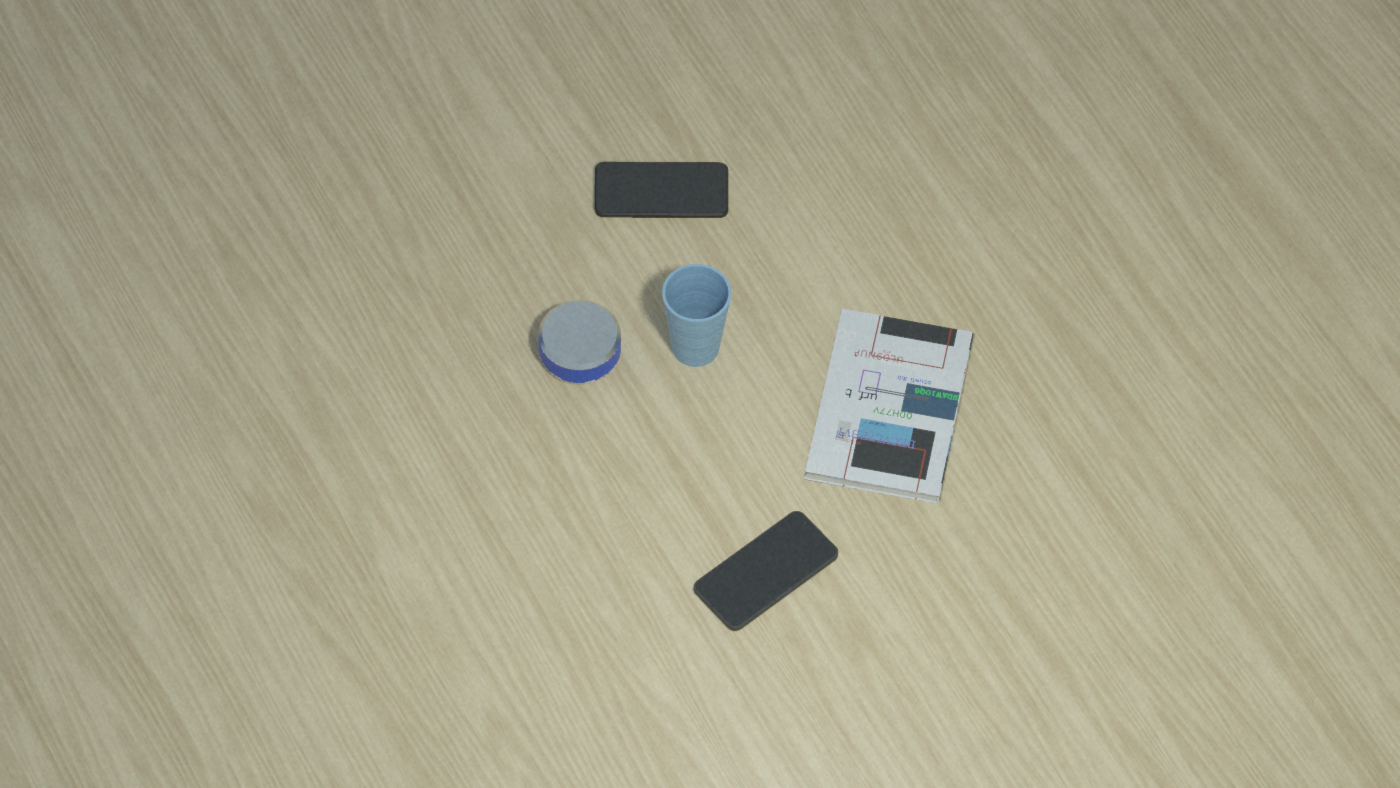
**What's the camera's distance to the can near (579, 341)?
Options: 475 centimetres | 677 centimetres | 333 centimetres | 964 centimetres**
475 centimetres

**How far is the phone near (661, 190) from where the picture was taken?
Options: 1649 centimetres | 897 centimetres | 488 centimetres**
488 centimetres

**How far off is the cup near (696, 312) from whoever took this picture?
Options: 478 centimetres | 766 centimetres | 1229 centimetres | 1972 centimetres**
478 centimetres

